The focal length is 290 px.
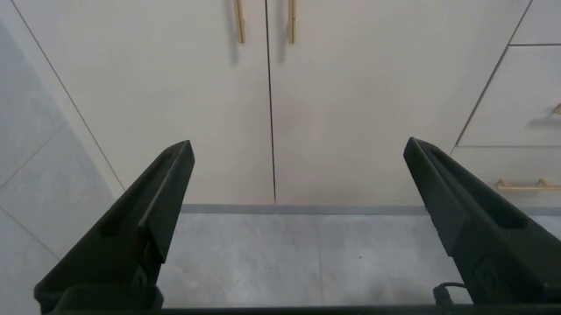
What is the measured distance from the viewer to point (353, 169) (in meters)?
0.665

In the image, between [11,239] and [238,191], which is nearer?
[11,239]

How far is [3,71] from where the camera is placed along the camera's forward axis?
45.3cm

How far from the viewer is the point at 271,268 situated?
739 mm

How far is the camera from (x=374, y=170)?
0.667m

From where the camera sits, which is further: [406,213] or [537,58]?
[406,213]

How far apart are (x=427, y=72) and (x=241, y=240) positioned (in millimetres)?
606

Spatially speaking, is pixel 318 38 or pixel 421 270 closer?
pixel 318 38

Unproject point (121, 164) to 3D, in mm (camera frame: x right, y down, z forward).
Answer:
(-367, 7, 658)

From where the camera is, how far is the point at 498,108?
1.791 feet

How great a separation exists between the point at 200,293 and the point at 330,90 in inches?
22.37

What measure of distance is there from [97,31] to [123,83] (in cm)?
9.2

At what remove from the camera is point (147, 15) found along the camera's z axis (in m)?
0.438

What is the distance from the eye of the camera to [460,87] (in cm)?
51.9

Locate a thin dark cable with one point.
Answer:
[449, 289]

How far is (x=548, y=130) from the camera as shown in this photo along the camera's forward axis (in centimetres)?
57.9

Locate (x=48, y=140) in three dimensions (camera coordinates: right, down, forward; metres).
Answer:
(-0.440, -0.041, 0.535)

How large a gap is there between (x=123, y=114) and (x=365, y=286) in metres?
0.682
